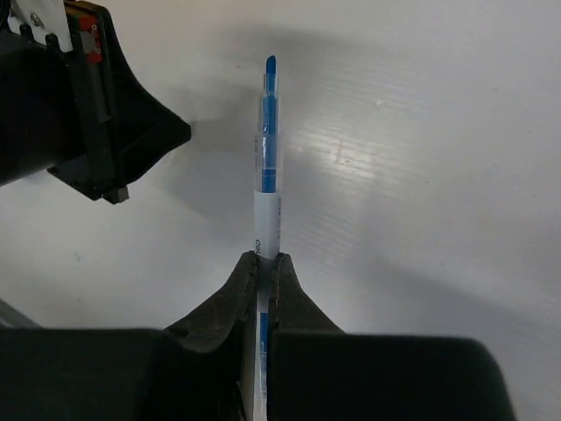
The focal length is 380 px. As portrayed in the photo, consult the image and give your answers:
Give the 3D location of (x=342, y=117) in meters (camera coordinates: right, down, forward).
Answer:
(0.041, -0.062, 0.256)

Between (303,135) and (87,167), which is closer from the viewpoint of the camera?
(87,167)

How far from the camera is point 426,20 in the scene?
23.6cm

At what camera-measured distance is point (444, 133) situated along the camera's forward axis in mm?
232

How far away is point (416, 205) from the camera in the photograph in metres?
0.24

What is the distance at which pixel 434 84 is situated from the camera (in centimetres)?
23.4

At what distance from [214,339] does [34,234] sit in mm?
378

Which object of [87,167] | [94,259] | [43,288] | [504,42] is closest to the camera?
[87,167]

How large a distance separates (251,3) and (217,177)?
0.429 ft

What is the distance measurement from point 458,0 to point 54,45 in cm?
22.2

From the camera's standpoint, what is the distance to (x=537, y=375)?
0.702 feet

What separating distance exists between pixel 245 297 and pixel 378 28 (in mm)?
217

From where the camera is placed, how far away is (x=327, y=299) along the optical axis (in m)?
0.26

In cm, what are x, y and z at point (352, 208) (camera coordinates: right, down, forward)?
(4.7, -0.2, 25.4)

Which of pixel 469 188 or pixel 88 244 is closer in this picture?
pixel 469 188

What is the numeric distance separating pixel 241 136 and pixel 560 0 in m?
0.21

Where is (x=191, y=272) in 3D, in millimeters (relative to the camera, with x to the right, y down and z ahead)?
(-70, 49, 302)

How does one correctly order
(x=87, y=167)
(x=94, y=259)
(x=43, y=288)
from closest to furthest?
(x=87, y=167)
(x=94, y=259)
(x=43, y=288)

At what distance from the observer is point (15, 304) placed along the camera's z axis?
0.38 metres

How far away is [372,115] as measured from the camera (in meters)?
0.25

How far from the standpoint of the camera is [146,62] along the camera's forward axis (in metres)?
0.32

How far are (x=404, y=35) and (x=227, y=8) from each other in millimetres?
135

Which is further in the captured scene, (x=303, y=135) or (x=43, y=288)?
(x=43, y=288)
